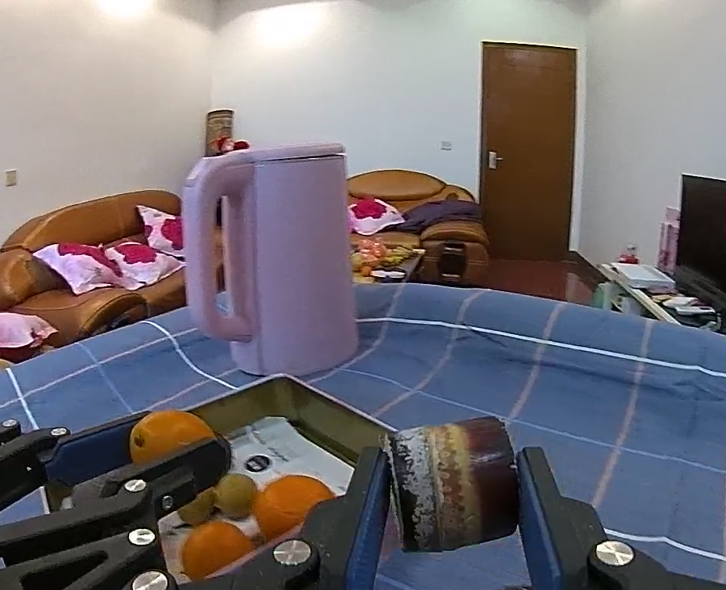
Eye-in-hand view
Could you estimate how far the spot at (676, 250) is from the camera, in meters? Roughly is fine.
1.84 meters.
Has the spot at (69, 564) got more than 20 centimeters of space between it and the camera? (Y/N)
N
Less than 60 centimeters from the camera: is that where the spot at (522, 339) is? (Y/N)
Y
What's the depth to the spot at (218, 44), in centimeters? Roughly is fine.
425 centimeters.
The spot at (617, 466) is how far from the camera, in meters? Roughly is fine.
Roughly 0.28 meters from the viewpoint.
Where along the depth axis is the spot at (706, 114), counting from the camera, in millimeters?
The camera is 1727 millimeters from the spot at (706, 114).
